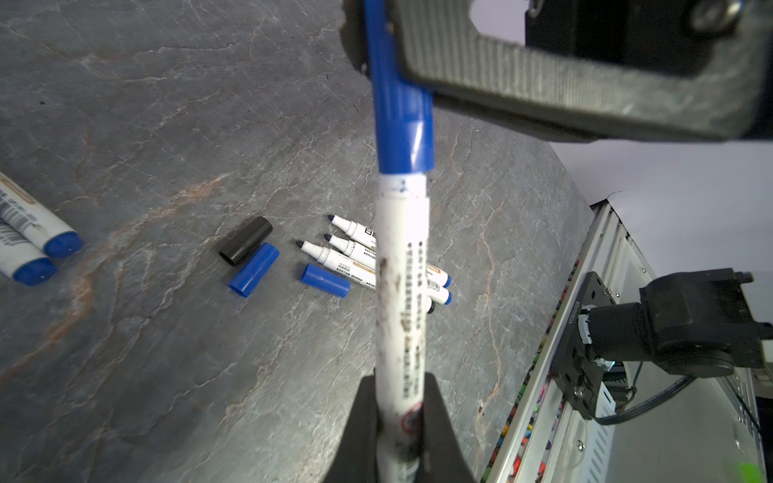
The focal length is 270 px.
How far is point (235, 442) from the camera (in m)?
0.153
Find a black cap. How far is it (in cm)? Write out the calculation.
Pixel: (242, 244)
Endpoints: (226, 260), (266, 220)
Size in the image = √((266 − 226)² + (260 − 220)²) = 57 px
Physical size ≈ 3.5 cm
Distance = focal length × physical size / size in the image = 270 × 3.5 / 57 = 16.6 cm
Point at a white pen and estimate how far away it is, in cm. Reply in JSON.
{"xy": [328, 257], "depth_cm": 20.1}
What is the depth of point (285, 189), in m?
0.214
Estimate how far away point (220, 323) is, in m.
0.166
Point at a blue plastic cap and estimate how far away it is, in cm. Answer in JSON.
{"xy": [71, 244], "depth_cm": 13.9}
